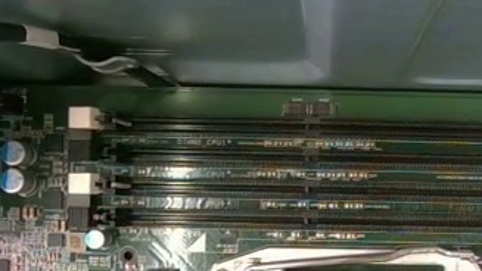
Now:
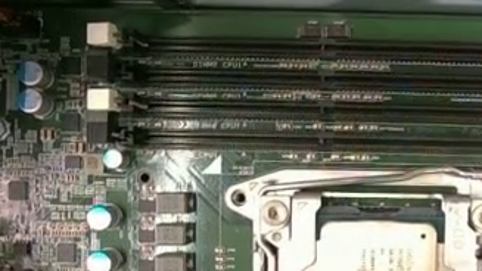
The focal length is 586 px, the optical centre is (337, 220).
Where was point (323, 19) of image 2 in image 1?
[308, 97]
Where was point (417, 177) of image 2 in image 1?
[403, 256]
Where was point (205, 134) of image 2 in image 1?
[189, 213]
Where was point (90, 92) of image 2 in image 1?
[71, 176]
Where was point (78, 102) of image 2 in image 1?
[61, 179]
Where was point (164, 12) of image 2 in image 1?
[148, 89]
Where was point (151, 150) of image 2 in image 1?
[134, 229]
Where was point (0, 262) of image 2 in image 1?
out of view
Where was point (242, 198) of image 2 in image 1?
out of view
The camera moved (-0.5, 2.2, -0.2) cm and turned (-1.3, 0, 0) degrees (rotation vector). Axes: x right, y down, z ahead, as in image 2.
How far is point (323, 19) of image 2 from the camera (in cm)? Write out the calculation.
In image 1: (308, 97)
Lens distortion: small
Without the rotation = (308, 97) rotated by (1.3, 0, 0) degrees = (308, 83)
Shift in y = 83 - 19 = 64 px
Pixels from centre = 83 - 220 = -137 px
Depth = (focal length · move down - pixels from centre · move ahead) / shift = (586 · 2.2 - (-137) · (-0.2)) / 64 = (1289.2 - 27.4) / 64 = 1261.8 / 64 = 19.7 cm
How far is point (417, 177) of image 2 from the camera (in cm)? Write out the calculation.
In image 1: (403, 256)
Lens distortion: small
Without the rotation = (403, 256) rotated by (1.3, 0, 0) degrees = (403, 243)
Shift in y = 243 - 177 = 66 px
Pixels from centre = 243 - 220 = 23 px
Depth = (focal length · move down - pixels from centre · move ahead) / shift = (586 · 2.2 - 23 · (-0.2)) / 66 = (1289.2 - (-4.6)) / 66 = 1293.8 / 66 = 19.6 cm
